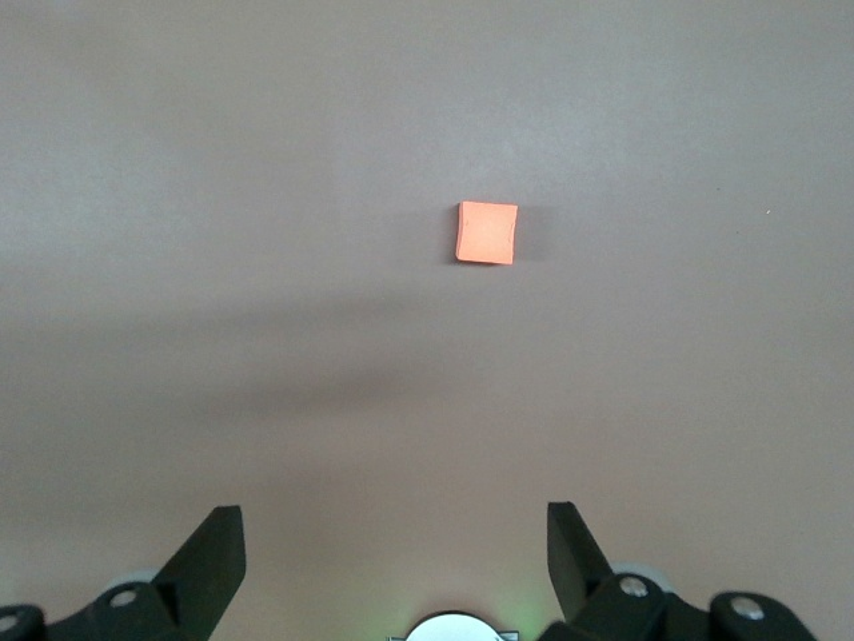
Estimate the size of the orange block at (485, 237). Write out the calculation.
Actual size ≈ 6.4 cm
Edges: (484, 262), (488, 204)
Size in the image = √((488 − 484)² + (262 − 204)²) = 58 px
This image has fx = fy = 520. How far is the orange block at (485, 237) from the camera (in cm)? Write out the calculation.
Distance = focal length × actual size ÷ size in the image = 520 × 6.4 ÷ 58 = 57.4 cm
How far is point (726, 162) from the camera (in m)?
0.585
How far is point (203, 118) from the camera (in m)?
0.592
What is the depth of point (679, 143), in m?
0.582
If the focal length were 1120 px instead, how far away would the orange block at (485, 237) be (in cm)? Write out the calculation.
Distance = focal length × actual size ÷ size in the image = 1120 × 6.4 ÷ 58 = 123.6 cm
